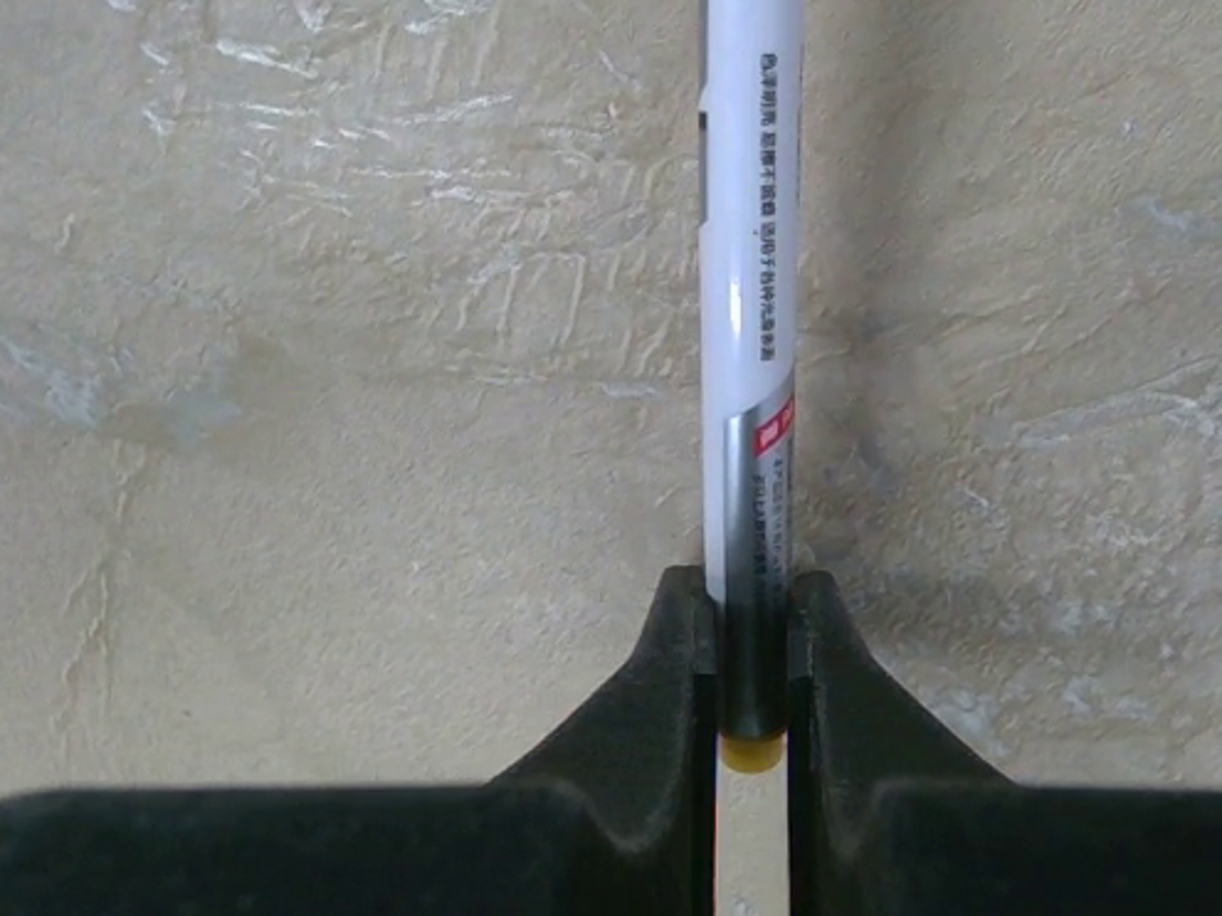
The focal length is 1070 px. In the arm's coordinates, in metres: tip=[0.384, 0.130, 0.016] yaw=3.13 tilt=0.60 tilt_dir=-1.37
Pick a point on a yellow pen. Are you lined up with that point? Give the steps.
Yellow pen: at (749, 243)
Where the gripper would land, going straight down: (759, 584)
Gap right in the image ≈ 0.003 m
Gap up in the image ≈ 0.051 m
Image right, in the arm's axes = (cos(yaw), sin(yaw)) = (cos(3.13), sin(3.13)) = (-1.000, 0.012)
Image up, in the arm's axes = (-sin(yaw), cos(yaw)) = (-0.012, -1.000)
Move = gap right × image right + gap up × image up = 0.003 × (-1.000, 0.012) + 0.051 × (-0.012, -1.000) = (-0.004, -0.051) m
Goal = tip + move = (0.384, 0.130) + (-0.004, -0.051) = (0.380, 0.079) m
Distance to move = √((-0.004)² + (-0.051)²) = 0.051 m
Lined up (within 0.02 m)? 0.051 ≥ 0.02, so no
